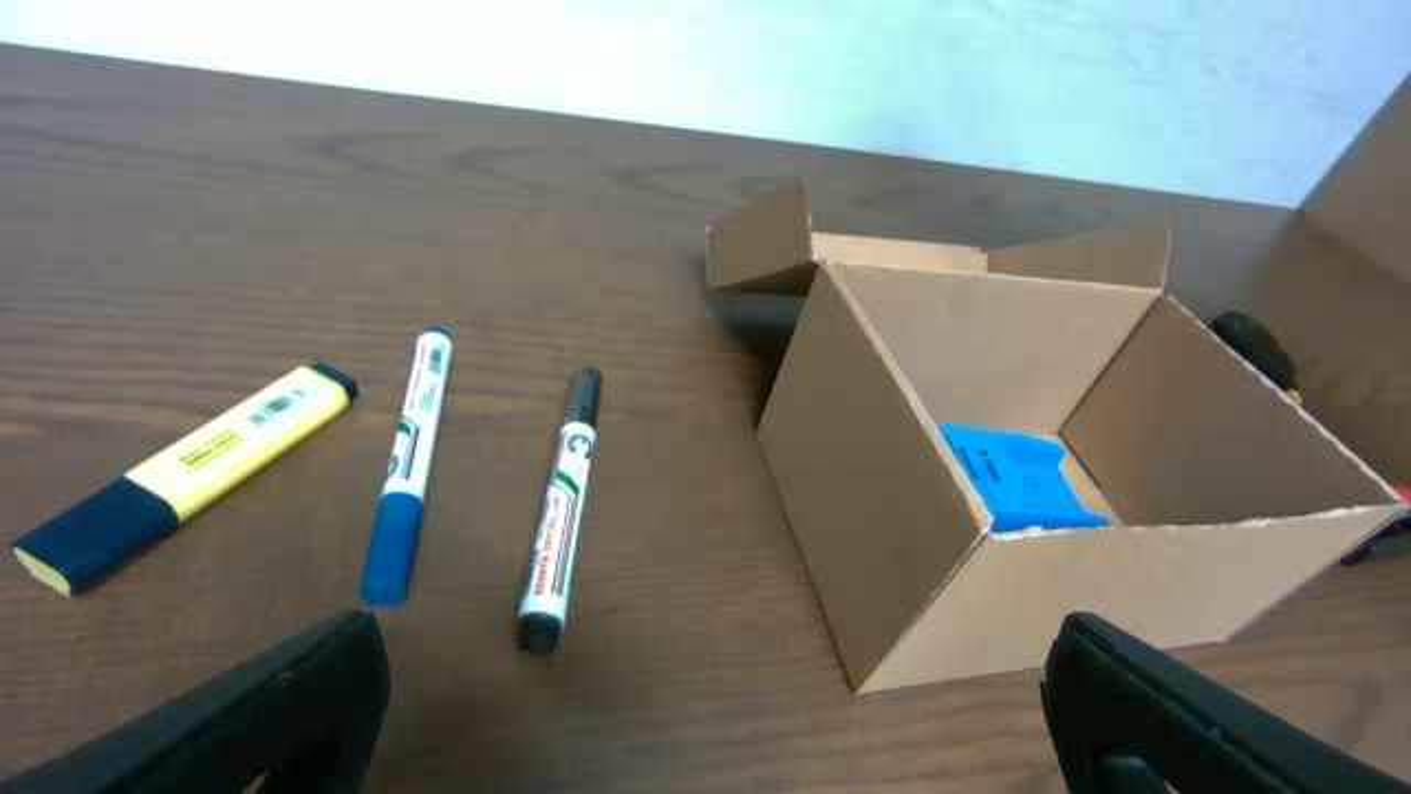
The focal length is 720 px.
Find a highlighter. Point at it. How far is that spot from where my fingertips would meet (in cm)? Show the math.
Where the fingertips would meet: at (704, 651), depth ≈ 9.5 cm
Highlighter: at (115, 526), depth ≈ 22.6 cm
Forward = object depth - fingertip depth = 22.6 - 9.5 = 13.1 cm
Right of the fingertips ≈ -18.9 cm
Down from the fingertips ≈ 0.7 cm
Straight-line distance = √(forward² + right² + down²) = √(13.1² + (-18.9)² + 0.7²) = 23.0 cm
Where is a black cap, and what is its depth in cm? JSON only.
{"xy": [585, 387], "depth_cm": 32.7}
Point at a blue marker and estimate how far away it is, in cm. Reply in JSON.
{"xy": [413, 444], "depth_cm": 27.8}
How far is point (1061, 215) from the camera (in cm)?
68.4
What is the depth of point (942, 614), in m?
0.223
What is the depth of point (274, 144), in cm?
44.3
